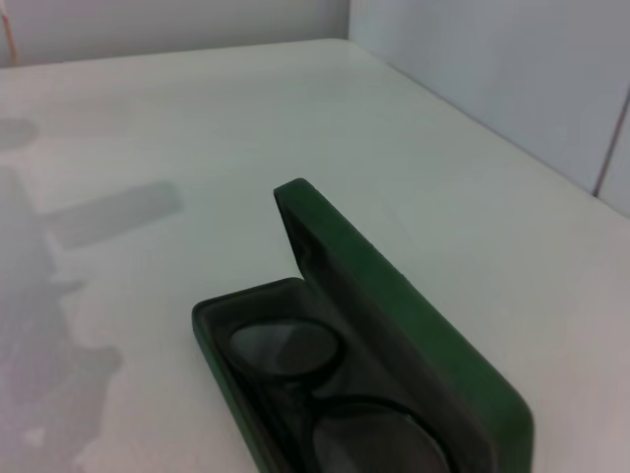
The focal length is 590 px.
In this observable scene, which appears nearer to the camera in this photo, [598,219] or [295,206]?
[295,206]

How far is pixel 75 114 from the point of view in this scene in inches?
21.16

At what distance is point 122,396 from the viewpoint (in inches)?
11.46

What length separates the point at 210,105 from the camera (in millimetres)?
577

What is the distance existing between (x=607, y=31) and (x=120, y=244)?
367 mm

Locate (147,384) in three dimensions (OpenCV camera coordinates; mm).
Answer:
(-86, 73, 298)

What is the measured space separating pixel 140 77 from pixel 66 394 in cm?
41.5

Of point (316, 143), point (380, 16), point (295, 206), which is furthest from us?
point (380, 16)

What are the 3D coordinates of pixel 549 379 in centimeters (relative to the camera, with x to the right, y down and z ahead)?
(12.0, 7.4, 31.6)

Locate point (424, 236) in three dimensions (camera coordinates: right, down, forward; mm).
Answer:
(72, -1, 419)

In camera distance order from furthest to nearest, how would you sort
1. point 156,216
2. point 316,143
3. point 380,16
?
1. point 380,16
2. point 316,143
3. point 156,216

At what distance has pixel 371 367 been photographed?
280mm

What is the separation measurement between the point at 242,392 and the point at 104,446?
64mm

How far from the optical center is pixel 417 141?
544 millimetres

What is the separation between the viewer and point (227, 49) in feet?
2.336

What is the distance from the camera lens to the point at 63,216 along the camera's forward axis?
410mm

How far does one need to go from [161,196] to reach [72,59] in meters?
0.294

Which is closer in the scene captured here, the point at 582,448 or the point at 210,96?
the point at 582,448

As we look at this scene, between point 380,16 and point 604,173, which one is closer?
point 604,173

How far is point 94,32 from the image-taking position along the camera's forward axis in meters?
0.631

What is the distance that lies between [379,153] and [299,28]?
301 millimetres

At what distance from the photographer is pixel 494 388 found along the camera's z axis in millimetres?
190

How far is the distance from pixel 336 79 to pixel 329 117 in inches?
4.05
